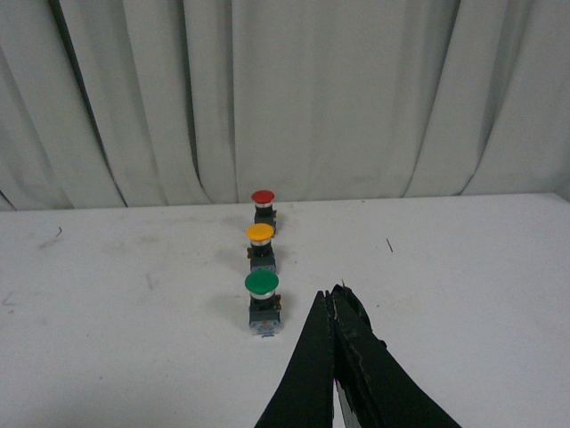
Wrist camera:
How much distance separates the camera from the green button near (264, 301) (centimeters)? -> approx. 39.5 centimeters
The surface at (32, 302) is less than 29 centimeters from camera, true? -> no
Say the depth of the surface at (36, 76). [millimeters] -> approx. 561 millimeters
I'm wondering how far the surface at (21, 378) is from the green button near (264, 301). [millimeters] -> approx. 280 millimeters
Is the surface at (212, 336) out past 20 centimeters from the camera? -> yes
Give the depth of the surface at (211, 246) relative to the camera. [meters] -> approx. 0.590 meters
